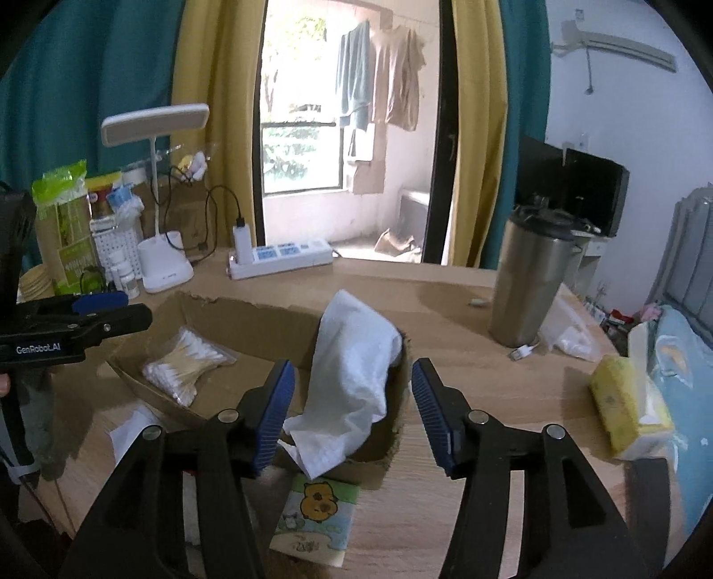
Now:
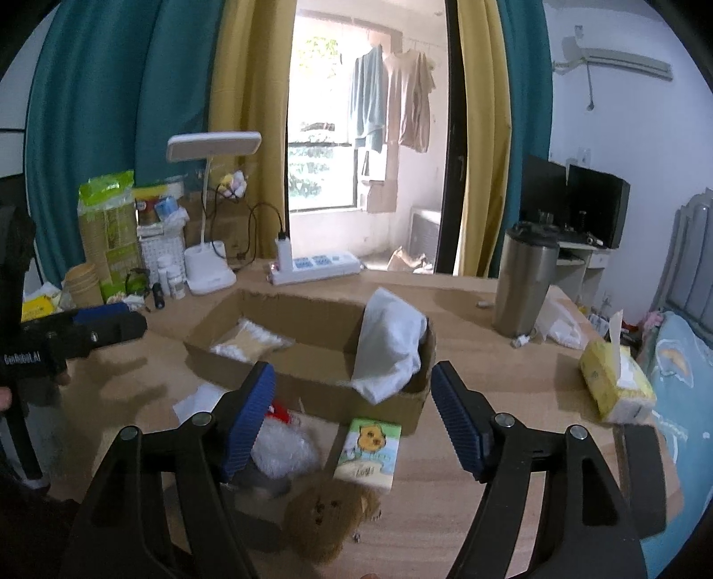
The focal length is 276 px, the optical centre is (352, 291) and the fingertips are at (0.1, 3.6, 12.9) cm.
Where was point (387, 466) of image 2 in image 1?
[338, 539]
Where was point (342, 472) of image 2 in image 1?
[279, 543]
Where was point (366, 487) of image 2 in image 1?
[308, 564]
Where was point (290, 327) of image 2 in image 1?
[235, 337]
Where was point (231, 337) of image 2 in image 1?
[166, 353]
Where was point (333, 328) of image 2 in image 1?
[286, 339]
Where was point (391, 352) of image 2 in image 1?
[345, 393]
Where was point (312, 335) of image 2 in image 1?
[262, 347]
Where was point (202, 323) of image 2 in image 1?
[133, 337]
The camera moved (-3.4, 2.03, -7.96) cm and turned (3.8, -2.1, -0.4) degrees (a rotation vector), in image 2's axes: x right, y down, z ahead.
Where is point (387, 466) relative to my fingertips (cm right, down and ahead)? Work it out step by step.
Match in image 1: (338, 539)
Lens distortion: too large to triangulate
Estimated depth ≈ 18.6 cm
Right of the camera ≈ 2.8 cm
Down from the camera ≈ 13.9 cm
From the fingertips = (right, down, depth) − fingertips = (2.8, 13.9, 18.6) − (0.1, 3.6, 12.9) = (2.7, 10.3, 5.7) cm
Between the fingers? no
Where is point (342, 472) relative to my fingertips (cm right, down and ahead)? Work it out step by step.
Match in image 1: (279, 543)
Lens distortion: too large to triangulate
Estimated depth ≈ 18.1 cm
Right of the camera ≈ -0.8 cm
Down from the camera ≈ 14.1 cm
From the fingertips = (right, down, depth) − fingertips = (-0.8, 14.1, 18.1) − (0.1, 3.6, 12.9) = (-0.9, 10.5, 5.2) cm
Between the fingers? no
